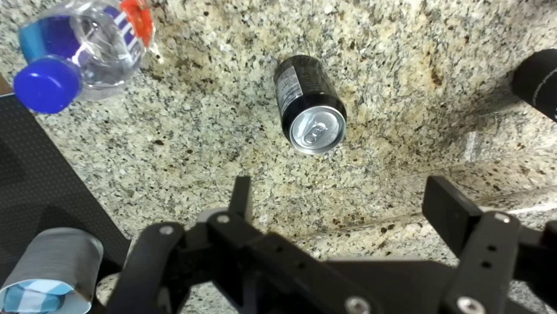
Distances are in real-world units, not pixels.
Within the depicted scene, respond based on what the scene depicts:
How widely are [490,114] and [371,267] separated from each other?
475 millimetres

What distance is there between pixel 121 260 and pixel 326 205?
1867mm

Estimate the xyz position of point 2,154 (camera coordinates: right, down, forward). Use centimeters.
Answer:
(-121.7, -1.6, 140.1)

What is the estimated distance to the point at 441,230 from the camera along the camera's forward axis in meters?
0.145

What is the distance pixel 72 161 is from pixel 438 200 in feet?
1.518

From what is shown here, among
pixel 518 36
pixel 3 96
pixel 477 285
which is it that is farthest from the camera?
pixel 3 96

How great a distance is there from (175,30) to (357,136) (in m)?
0.276

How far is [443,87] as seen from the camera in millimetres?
430

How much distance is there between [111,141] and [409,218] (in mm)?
422

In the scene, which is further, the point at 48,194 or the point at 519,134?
the point at 48,194

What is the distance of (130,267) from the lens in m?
0.089

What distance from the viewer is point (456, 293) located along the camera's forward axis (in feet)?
0.241

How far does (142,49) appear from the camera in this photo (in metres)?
0.295

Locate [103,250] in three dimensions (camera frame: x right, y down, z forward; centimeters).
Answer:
(-103.0, 53.6, 185.8)

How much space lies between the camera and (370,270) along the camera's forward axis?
92mm

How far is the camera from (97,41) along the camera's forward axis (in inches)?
9.16

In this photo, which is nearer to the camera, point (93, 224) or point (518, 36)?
point (518, 36)

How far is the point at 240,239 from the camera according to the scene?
10.3 centimetres

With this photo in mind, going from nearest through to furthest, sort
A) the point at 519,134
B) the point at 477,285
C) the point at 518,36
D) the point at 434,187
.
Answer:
the point at 477,285 → the point at 434,187 → the point at 518,36 → the point at 519,134

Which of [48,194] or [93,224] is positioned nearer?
[48,194]

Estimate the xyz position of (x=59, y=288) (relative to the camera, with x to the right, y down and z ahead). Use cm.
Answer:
(-112.5, 66.6, 162.6)

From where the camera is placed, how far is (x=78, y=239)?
170.8 cm

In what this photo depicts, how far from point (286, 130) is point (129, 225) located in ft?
1.186
